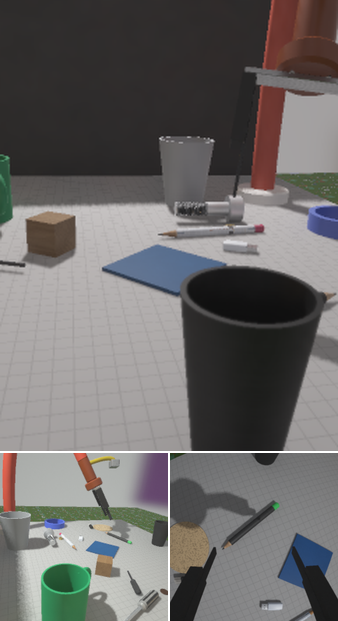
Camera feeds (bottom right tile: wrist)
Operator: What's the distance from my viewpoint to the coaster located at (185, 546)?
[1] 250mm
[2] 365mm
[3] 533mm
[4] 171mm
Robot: [1]
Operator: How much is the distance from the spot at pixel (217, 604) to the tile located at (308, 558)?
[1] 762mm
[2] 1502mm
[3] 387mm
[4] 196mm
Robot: [4]
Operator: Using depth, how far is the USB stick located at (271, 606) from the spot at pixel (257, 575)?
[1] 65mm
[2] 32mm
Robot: [1]
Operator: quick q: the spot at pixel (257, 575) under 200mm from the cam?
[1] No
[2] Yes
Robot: [1]
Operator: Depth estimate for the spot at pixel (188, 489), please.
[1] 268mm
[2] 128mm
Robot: [1]
